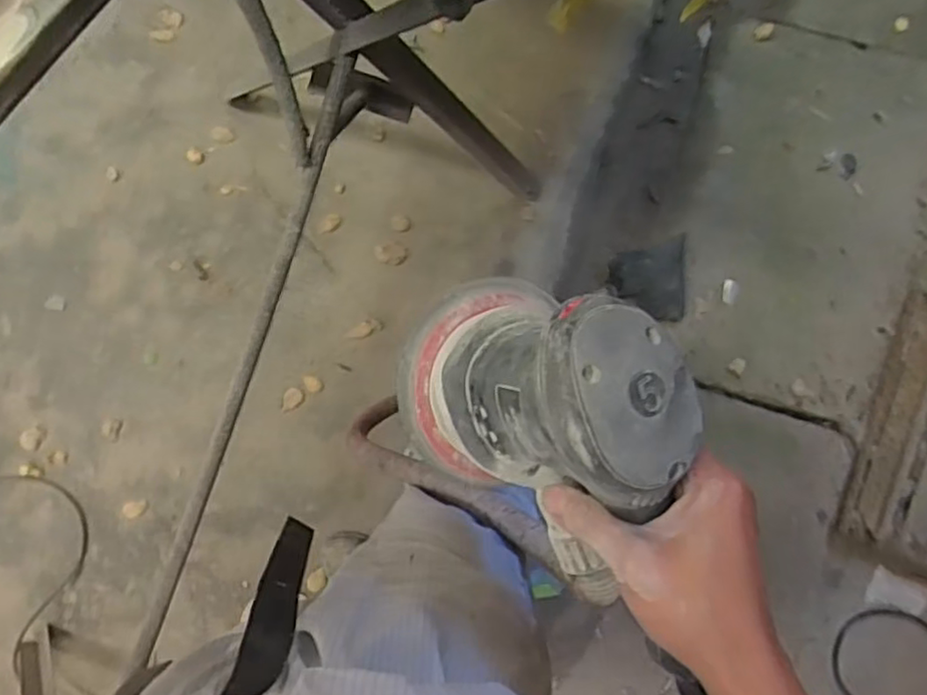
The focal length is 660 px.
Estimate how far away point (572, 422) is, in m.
0.317
